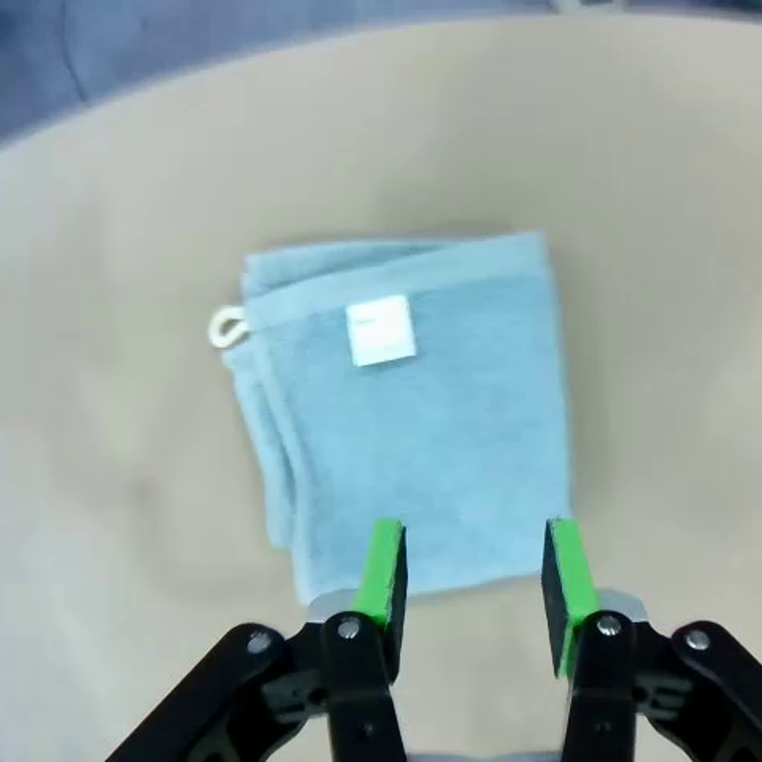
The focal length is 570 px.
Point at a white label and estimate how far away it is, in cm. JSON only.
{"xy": [383, 332], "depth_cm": 29.4}
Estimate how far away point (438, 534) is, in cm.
31.2
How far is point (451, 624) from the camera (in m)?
0.344
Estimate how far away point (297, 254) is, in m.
0.300
